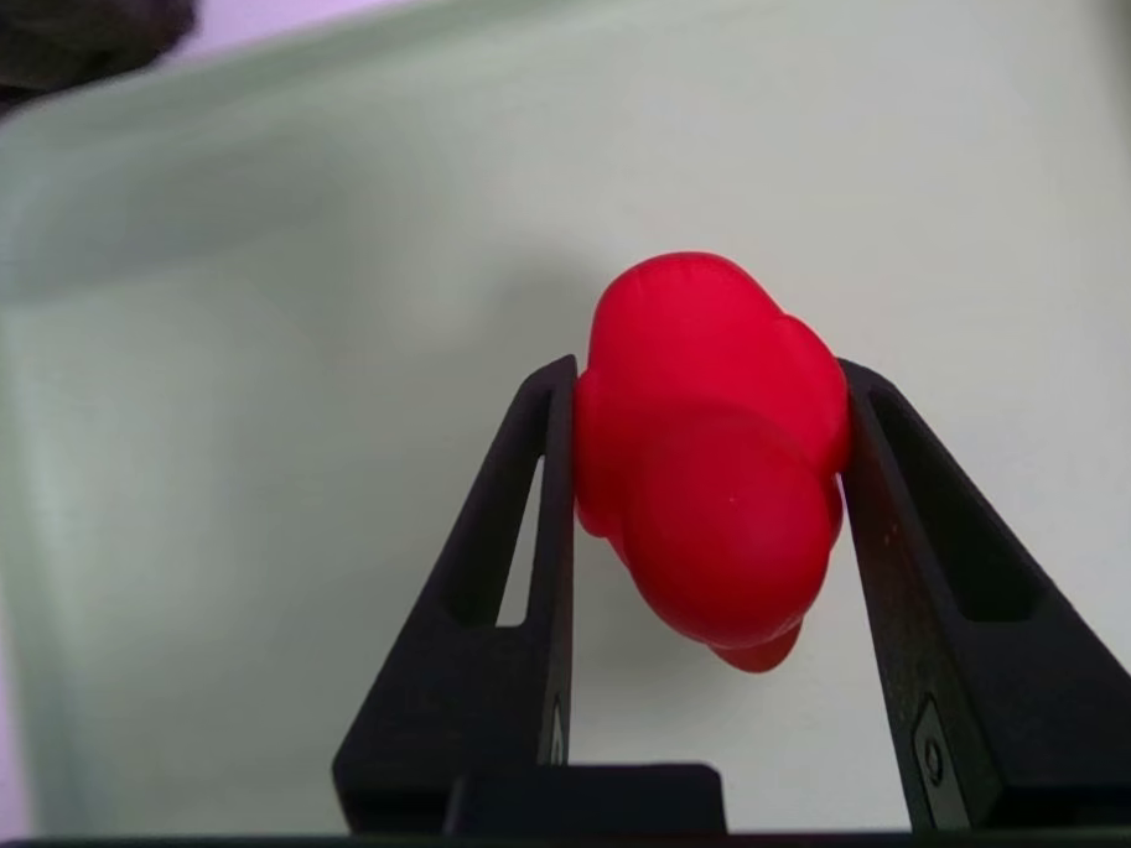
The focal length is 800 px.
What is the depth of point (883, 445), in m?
0.115
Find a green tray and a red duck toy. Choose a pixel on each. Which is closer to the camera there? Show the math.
Green tray: pixel (221, 453), depth ≈ 18.5 cm
Red duck toy: pixel (709, 453), depth ≈ 10.8 cm
Compare the depths: 10.8 < 18.5
Closer to the camera: red duck toy
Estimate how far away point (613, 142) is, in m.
0.187
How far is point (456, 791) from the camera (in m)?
0.071
